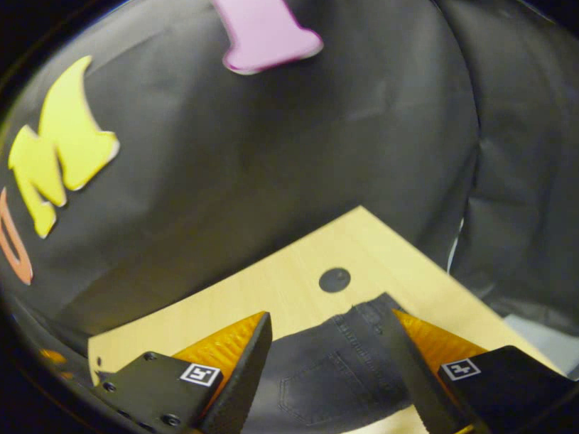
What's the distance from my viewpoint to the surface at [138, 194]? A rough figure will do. around 339 millimeters
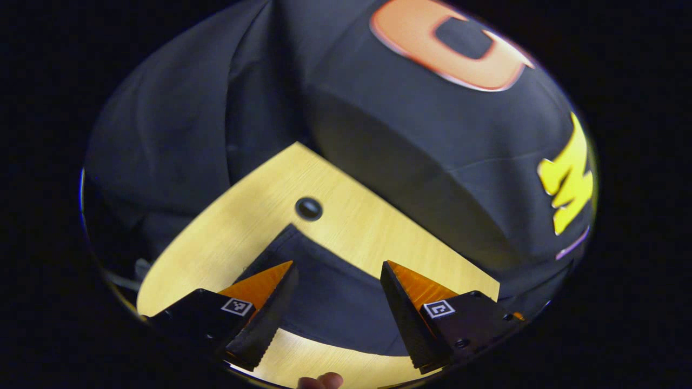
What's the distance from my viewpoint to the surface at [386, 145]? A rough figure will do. around 313 millimeters
